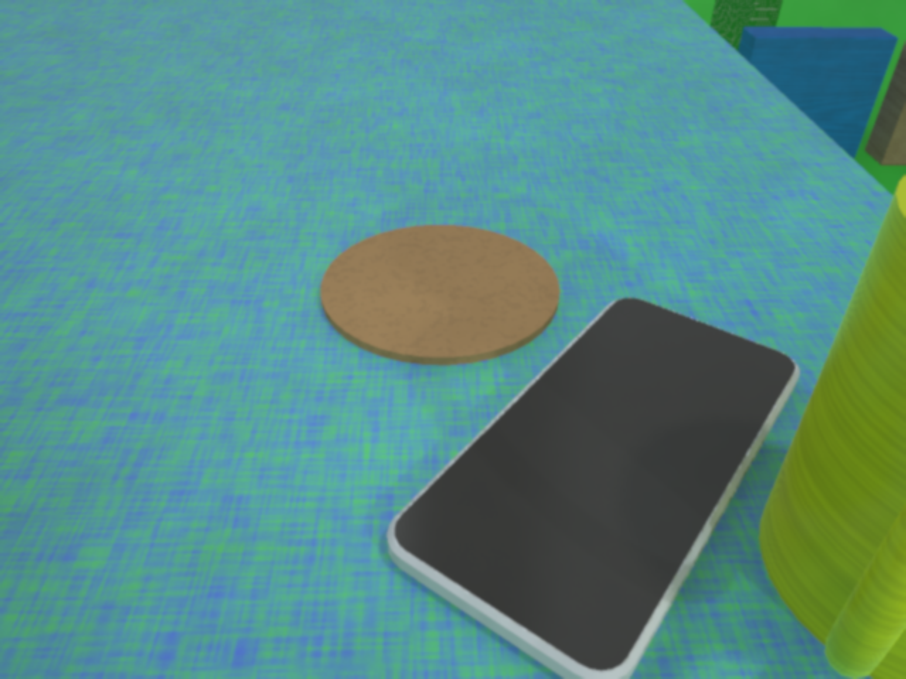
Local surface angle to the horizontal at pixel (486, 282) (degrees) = 0
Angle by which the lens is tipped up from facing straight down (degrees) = 52
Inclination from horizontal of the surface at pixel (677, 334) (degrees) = 0
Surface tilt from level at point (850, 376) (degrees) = 90
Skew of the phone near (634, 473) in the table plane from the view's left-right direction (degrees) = 53
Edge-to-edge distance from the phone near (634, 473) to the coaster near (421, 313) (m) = 0.016
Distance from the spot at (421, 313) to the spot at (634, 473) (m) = 0.114
